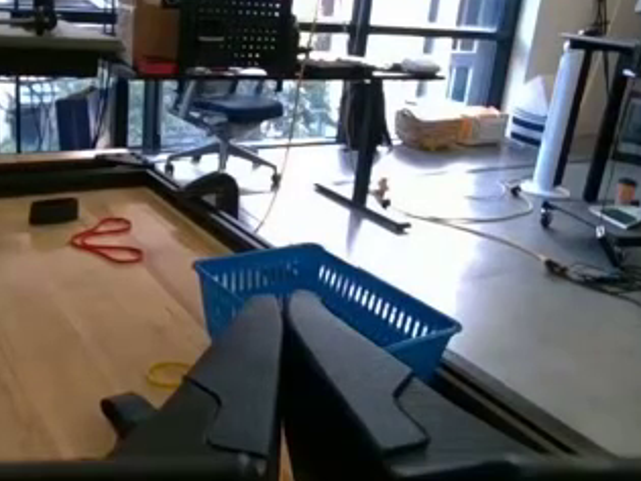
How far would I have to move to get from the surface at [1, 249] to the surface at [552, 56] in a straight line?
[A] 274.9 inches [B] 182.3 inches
B
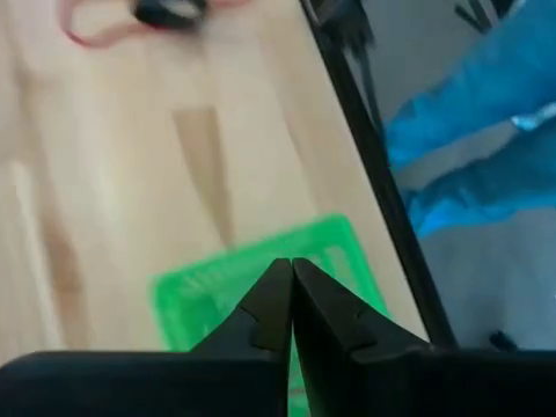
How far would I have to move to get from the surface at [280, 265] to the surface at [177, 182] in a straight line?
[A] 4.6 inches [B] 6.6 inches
B
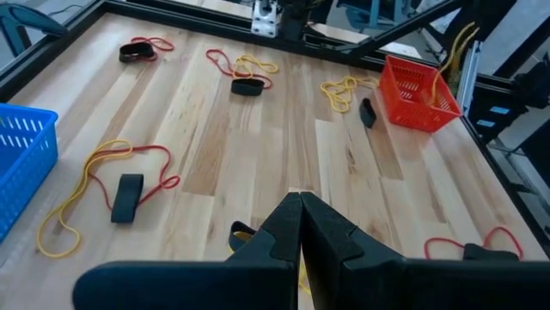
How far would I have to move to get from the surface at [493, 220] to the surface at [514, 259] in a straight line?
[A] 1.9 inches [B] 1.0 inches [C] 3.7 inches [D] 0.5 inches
C
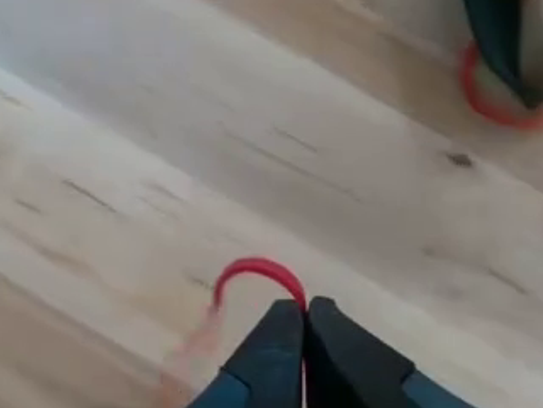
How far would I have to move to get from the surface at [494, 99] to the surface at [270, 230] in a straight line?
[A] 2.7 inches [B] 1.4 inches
A
